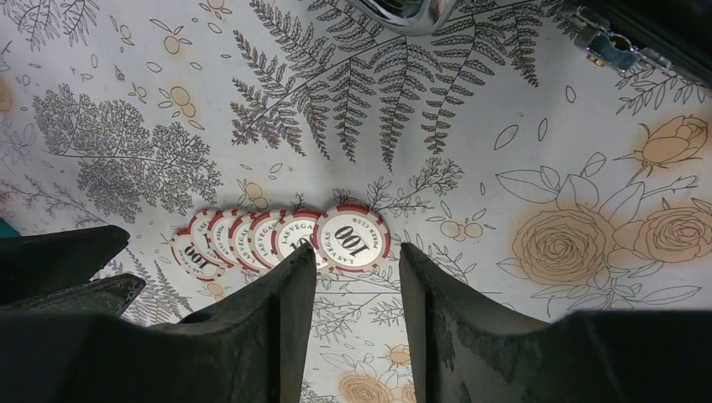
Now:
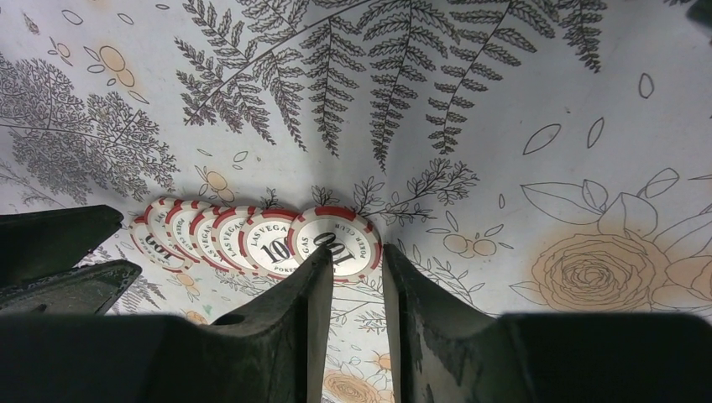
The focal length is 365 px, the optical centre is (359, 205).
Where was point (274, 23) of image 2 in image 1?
[309, 64]
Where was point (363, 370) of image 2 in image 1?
[377, 368]
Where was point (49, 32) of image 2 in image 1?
[133, 79]
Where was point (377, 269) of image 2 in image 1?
[387, 259]
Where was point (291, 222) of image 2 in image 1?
[316, 220]
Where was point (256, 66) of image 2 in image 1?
[293, 95]
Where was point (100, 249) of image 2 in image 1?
[138, 265]
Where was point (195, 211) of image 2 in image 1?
[234, 217]
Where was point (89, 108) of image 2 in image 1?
[153, 137]
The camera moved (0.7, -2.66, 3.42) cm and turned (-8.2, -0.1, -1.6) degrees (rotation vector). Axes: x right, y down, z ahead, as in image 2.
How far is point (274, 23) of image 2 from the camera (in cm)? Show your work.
Same point in image 1: (309, 64)
Lens distortion: small
Corrected for the turn = (309, 64) rotated by (8.2, 0.1, 1.6) degrees = (311, -1)
Disparity in x = 311 − 274 = 37 px
Pixels from centre = 311 − 359 = -48 px
Depth = (focal length × move right − pixels from centre × move ahead) / disparity = (365 × 0.7 − (-48) × 3.42) / 37 = (255.5 − (-164.16)) / 37 = 419.66 / 37 = 11.3 cm
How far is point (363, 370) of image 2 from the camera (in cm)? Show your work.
Same point in image 1: (377, 368)
Lens distortion: small
Corrected for the turn = (377, 368) rotated by (8.2, 0.1, 1.6) degrees = (373, 309)
Disparity in y = 309 − 370 = -61 px
Pixels from centre = 309 − 205 = 104 px
Depth = (focal length × move down − pixels from centre × move ahead) / disparity = (365 × (-2.66) − 104 × 3.42) / (-61) = (-970.9 − 355.68) / (-61) = -1326.58 / (-61) = 21.7 cm
